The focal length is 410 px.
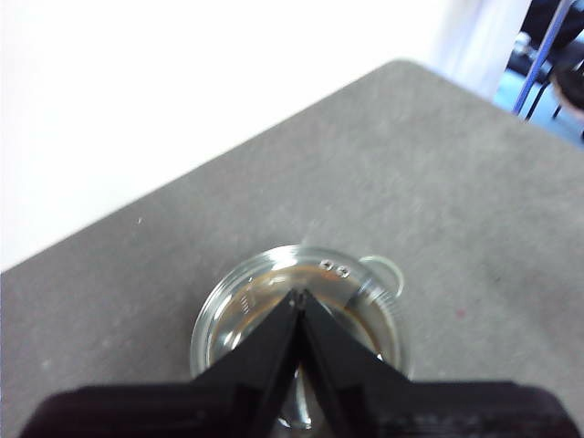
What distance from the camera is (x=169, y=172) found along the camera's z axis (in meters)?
0.785

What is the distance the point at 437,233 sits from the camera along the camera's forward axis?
2.333 ft

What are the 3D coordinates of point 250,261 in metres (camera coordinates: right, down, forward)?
(-0.061, 0.052, 0.517)

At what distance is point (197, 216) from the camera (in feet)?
2.428

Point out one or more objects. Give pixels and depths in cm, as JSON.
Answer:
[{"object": "lid", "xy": [265, 291], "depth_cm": 52.4}]

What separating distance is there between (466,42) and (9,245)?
119.6 cm

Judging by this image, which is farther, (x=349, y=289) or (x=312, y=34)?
(x=312, y=34)

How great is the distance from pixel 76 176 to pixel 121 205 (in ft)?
0.355

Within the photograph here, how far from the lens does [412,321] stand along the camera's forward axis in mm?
616

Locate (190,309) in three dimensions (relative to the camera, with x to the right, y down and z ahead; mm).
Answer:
(-165, 137, 630)

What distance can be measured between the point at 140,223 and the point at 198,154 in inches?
6.75

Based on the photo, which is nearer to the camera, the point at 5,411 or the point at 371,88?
the point at 5,411

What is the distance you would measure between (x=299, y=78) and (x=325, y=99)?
107 millimetres

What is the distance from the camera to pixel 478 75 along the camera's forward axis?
4.368ft

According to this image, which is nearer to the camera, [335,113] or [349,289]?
[349,289]

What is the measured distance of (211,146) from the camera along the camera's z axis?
81.3 cm

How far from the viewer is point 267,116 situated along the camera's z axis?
863mm

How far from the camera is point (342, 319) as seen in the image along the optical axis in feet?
1.677
